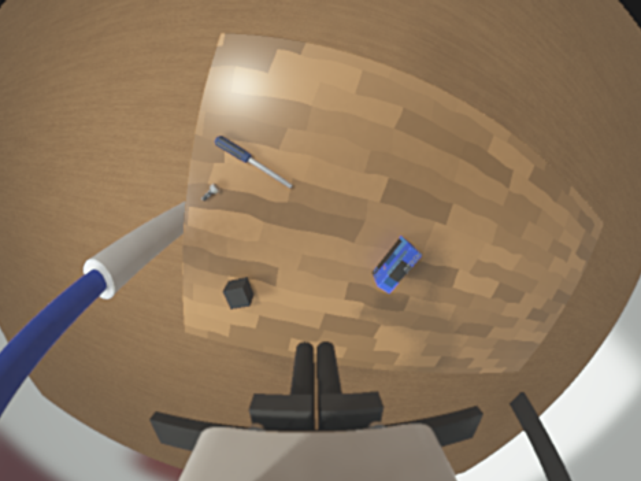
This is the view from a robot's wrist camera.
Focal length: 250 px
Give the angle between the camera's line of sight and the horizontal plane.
69 deg.

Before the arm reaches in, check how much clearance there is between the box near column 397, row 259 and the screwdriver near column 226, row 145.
17 centimetres.

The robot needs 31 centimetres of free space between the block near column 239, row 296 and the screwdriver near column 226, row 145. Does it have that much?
No.

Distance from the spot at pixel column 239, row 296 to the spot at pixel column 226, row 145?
22 centimetres.

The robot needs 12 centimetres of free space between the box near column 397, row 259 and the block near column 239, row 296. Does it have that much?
Yes.

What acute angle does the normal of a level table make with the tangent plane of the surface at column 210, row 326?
90 deg.

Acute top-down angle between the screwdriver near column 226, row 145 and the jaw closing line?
37 deg.

